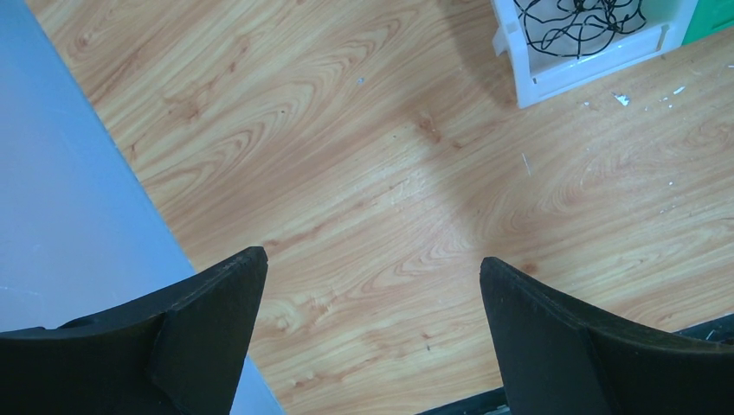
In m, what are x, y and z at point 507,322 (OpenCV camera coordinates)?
(0.042, 0.034, 0.116)

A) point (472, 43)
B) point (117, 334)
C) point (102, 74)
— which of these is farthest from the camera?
point (102, 74)

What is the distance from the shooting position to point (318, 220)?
0.41m

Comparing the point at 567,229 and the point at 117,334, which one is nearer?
the point at 117,334

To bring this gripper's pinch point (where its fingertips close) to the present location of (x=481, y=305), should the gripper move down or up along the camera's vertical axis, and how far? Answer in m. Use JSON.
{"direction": "down", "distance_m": 0.080}

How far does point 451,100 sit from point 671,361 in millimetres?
323

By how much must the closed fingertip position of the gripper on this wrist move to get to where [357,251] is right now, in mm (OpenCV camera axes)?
(-17, 24, 255)

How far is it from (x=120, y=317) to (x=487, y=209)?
0.33 metres

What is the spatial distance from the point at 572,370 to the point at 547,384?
14 millimetres

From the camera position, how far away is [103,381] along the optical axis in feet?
0.20

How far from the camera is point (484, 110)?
345mm

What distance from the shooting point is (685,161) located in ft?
1.05

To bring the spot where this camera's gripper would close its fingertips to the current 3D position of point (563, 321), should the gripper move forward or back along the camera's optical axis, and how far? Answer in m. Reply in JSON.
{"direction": "back", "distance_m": 0.067}

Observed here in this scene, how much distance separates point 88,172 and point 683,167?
23.82 inches

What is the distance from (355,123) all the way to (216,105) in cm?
15.3

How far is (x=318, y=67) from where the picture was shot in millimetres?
365

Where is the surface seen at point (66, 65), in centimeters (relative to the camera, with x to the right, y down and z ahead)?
(-35.1, -16.7, 42.1)

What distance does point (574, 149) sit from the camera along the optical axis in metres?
0.34

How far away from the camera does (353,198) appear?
0.39 m

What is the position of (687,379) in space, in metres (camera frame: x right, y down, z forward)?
(0.043, 0.023, 0.051)

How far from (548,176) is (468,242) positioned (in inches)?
3.83

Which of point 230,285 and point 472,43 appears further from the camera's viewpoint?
point 472,43

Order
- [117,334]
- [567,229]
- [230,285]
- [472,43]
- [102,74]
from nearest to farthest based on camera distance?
[117,334]
[230,285]
[472,43]
[567,229]
[102,74]

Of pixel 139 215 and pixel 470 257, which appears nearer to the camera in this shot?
pixel 470 257

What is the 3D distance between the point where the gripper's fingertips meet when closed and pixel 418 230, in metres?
0.24

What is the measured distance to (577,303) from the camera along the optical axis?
0.09m

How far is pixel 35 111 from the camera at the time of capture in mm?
403
